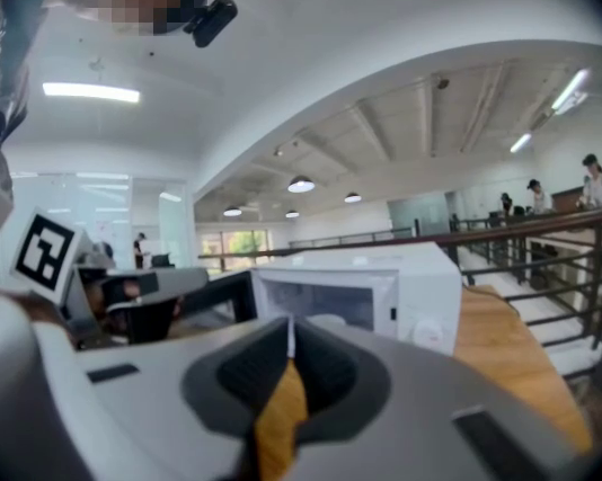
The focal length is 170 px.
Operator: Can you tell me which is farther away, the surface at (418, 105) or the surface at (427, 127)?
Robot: The surface at (427, 127).
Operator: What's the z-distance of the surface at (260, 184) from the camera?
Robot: About 5.32m.
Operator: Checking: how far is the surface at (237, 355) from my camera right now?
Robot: About 0.06m.
